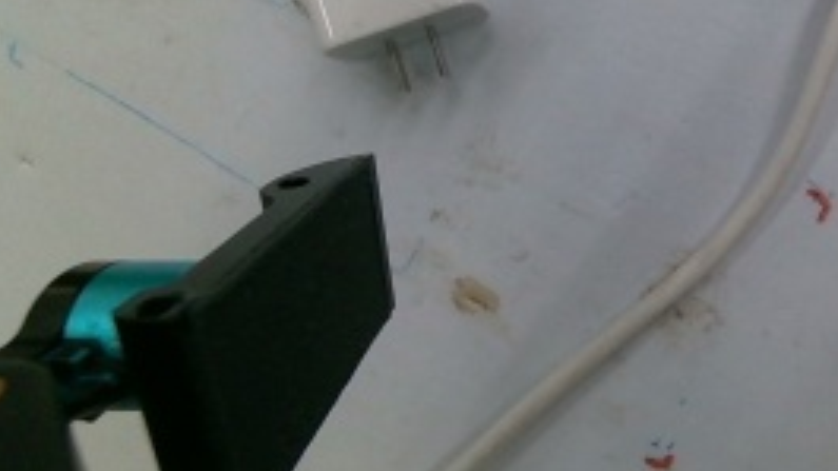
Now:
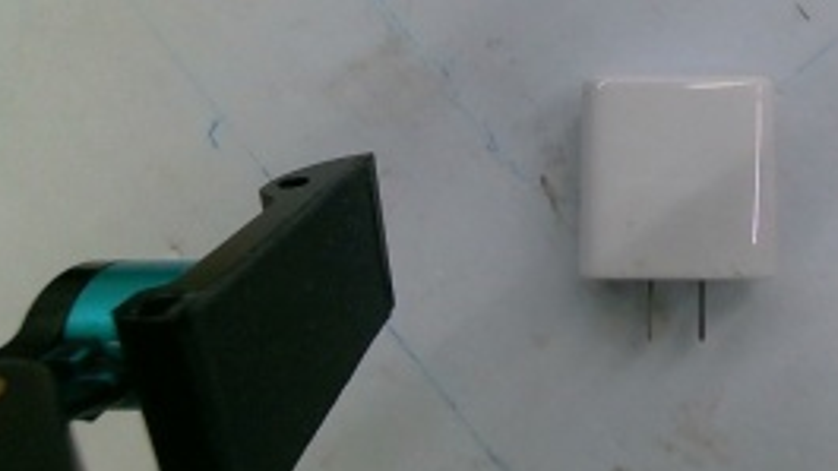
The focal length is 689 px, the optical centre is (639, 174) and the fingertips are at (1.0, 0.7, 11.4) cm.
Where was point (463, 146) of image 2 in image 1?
out of view
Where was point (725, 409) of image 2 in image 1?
[503, 137]
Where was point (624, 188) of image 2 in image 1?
out of view
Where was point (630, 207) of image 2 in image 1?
out of view
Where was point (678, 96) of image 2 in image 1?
out of view
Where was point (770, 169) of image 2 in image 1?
out of view
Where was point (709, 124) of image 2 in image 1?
out of view
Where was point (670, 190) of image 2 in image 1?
out of view
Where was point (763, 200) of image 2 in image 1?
out of view
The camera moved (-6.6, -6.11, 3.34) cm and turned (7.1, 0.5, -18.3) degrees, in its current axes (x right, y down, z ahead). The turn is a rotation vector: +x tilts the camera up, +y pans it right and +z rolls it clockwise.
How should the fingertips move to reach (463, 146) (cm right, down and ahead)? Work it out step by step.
Match in image 1: out of view, so can't triangulate
Depth ≈ 18.9 cm
Right of the camera = (x - centre x) · depth / focal length = (463 - 639) · 18.9 / 689 = -4.8 cm
Down from the camera = (y - centre y) · depth / focal length = (146 - 174) · 18.9 / 689 = -0.8 cm
Offset = (right, down, depth) - fingertips = (-4.8, -0.8, 18.9) - (1.0, 0.7, 11.4) = (-5.8, -1.5, 7.5) cm
Between the fingers? no
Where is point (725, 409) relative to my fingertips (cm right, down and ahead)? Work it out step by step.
Match in image 1: (503, 137)
Lens distortion: small
Corrected for the turn = (503, 137) rotated by (-7.1, -0.5, 18.3) degrees = (502, 179)
Disparity in y = 179 - 409 = -230 px
Pixels from centre = 179 - 174 = 5 px
Depth = (focal length · move down - pixels from centre · move ahead) / disparity = (689 · (-6.11) - 5 · 3.34) / (-230) = (-4209.79 - 16.7) / (-230) = -4226.49 / (-230) = 18.4 cm
Right of the camera = (x - centre x) · depth / focal length = (725 - 639) · 18.4 / 689 = 2.3 cm
Down from the camera = (y - centre y) · depth / focal length = (409 - 174) · 18.4 / 689 = 6.3 cm
Offset = (right, down, depth) - fingertips = (2.3, 6.3, 18.4) - (1.0, 0.7, 11.4) = (1.3, 5.6, 7.0) cm
Between the fingers? no
